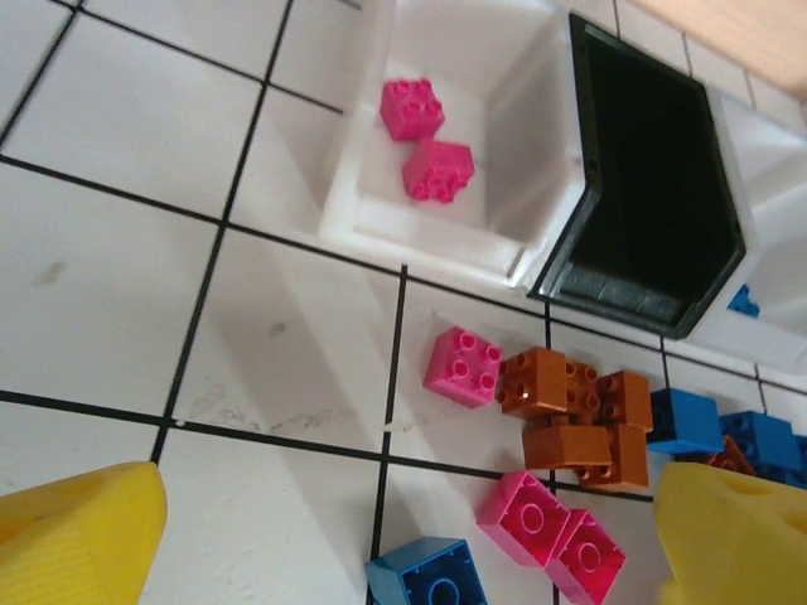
Sideways and up-down adjustment to point the claw at the upturned blue lego, in inches? Round it. Answer: Right: 0 in, down: 4 in
